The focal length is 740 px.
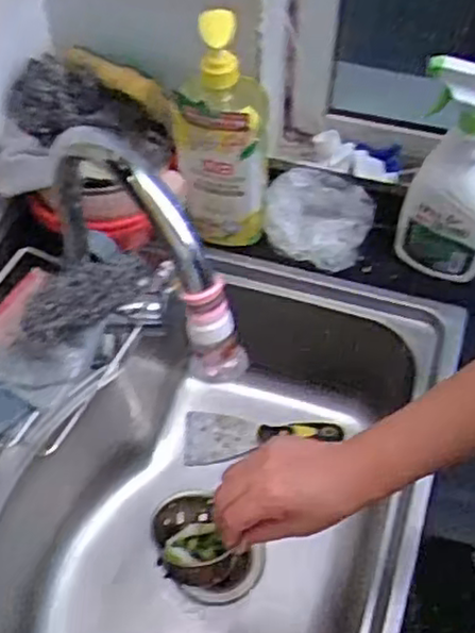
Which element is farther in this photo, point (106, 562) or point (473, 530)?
point (106, 562)

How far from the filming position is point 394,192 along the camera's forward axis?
89.2cm

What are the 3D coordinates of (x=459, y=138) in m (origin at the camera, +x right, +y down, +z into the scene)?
(0.214, -0.170, 0.743)

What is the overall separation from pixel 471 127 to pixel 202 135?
0.260m

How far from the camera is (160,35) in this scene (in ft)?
2.909

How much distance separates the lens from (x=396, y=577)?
64.8 cm

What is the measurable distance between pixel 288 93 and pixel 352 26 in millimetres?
110

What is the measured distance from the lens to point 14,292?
691mm

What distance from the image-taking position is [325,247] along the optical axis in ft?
2.921

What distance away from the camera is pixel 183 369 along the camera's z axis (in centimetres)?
97.6

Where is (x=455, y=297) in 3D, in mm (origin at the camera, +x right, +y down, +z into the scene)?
(246, -20, 855)

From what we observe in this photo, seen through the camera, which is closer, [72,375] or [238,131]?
[72,375]

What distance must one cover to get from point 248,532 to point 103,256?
0.954 feet

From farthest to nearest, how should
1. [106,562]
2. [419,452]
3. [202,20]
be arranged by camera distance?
[106,562]
[202,20]
[419,452]

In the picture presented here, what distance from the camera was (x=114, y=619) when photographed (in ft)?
2.876

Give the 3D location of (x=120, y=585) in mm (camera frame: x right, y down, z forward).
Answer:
(-145, 335, 895)

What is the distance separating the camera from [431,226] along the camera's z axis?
805 millimetres

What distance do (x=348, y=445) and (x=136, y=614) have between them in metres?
0.480

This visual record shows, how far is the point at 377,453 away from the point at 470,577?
0.174 meters

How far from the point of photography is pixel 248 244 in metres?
0.896

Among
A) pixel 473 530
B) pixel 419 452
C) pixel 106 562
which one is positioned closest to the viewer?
pixel 419 452

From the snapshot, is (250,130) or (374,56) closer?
(250,130)

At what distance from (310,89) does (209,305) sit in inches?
23.79
